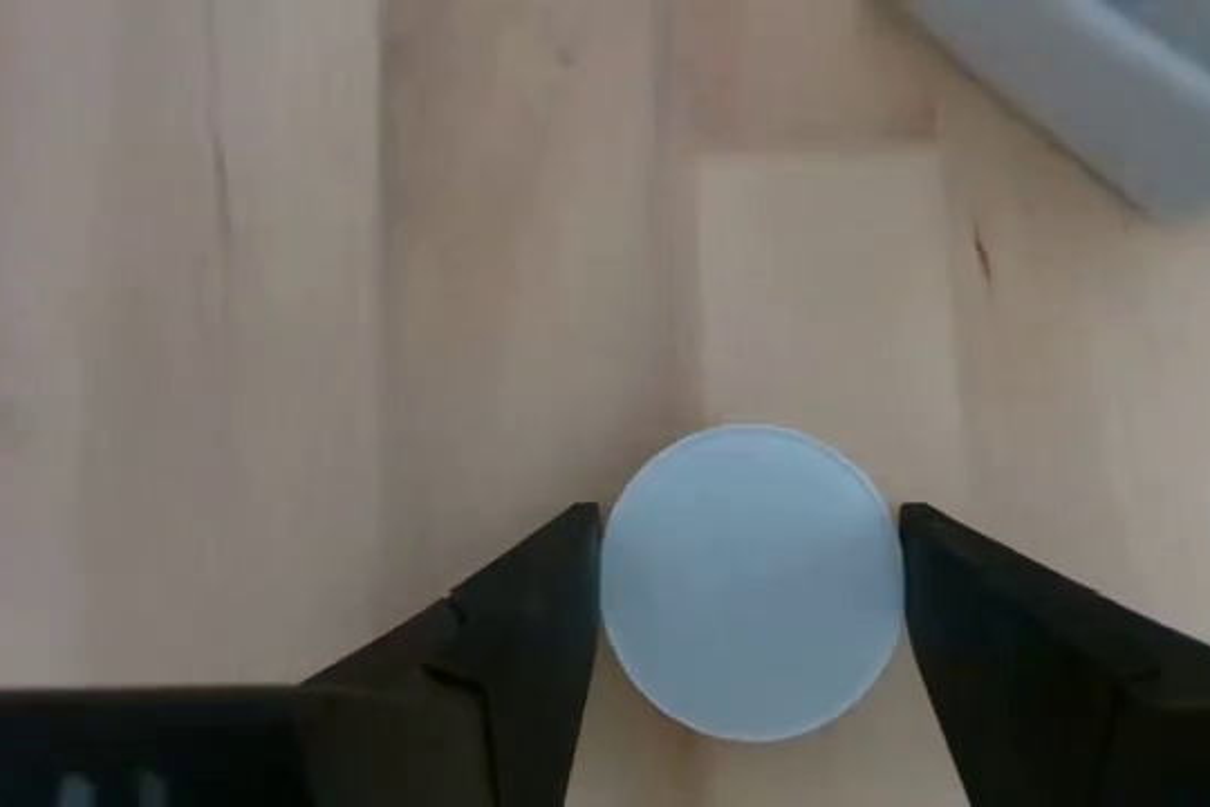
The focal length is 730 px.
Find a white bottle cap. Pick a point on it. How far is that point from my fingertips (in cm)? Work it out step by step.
Where the fingertips would meet: at (761, 532), depth ≈ 10.9 cm
White bottle cap: at (751, 577), depth ≈ 10.0 cm
Ahead = object depth − fingertip depth = 10.0 − 10.9 = -0.9 cm
Right of the fingertips ≈ -0.2 cm
Down from the fingertips ≈ 0.5 cm
Total distance = √(ahead² + right² + down²) = √((-0.9)² + (-0.2)² + 0.5²) = 1.0 cm
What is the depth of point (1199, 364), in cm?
11.4
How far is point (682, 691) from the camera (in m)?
0.099
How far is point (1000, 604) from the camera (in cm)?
7.6
